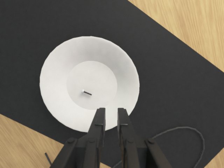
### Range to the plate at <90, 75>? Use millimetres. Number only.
181

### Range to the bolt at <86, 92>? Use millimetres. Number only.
183

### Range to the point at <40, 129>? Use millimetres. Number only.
206

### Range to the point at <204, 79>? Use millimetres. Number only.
192

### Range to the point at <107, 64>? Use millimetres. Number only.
177

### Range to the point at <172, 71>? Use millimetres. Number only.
187

